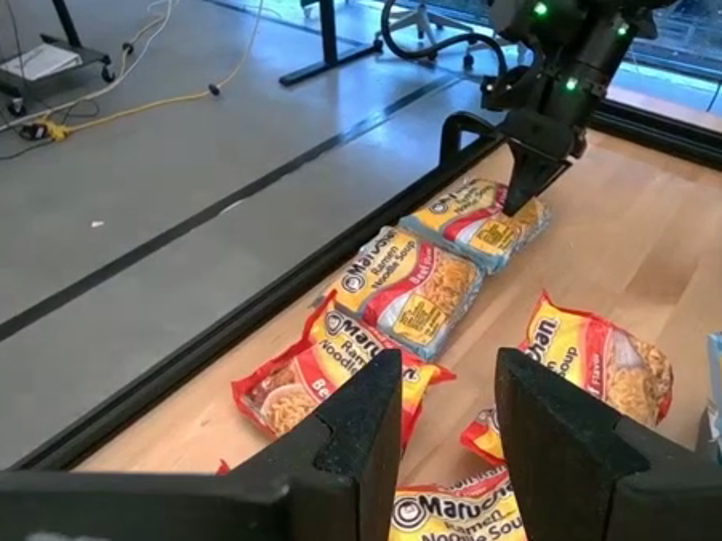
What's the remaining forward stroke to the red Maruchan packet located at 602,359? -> 0.24 m
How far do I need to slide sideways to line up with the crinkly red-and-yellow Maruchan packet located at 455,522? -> 0.02 m right
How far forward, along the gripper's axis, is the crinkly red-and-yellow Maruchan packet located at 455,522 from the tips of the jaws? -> 0.14 m
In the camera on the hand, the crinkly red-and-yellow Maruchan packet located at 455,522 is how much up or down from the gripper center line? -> 0.18 m down
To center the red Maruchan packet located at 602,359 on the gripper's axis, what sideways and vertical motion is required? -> 0.14 m right; 0.13 m down
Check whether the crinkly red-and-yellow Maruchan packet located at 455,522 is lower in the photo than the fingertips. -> yes
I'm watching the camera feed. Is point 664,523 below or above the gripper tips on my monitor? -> below
